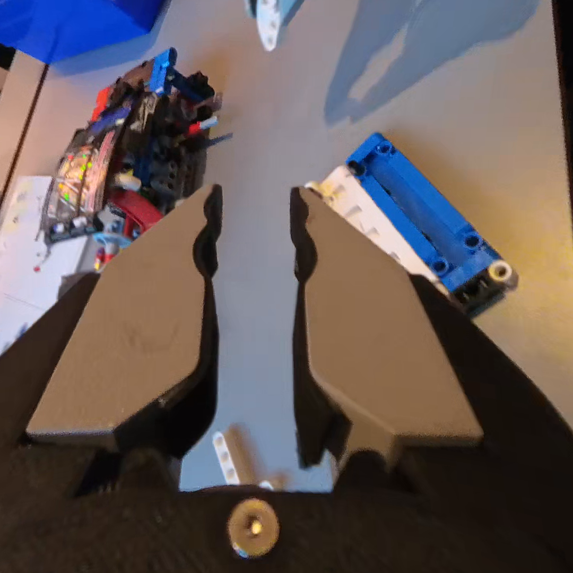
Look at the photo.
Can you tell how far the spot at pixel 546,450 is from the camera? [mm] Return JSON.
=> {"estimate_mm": 68}
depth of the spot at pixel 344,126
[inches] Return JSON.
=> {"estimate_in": 9.2}
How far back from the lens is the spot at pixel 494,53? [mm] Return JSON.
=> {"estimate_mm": 194}
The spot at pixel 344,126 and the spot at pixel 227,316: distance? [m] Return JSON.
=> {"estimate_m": 0.129}
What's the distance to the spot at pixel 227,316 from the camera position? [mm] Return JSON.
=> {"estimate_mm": 254}
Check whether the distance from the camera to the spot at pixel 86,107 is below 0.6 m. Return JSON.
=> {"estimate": true}
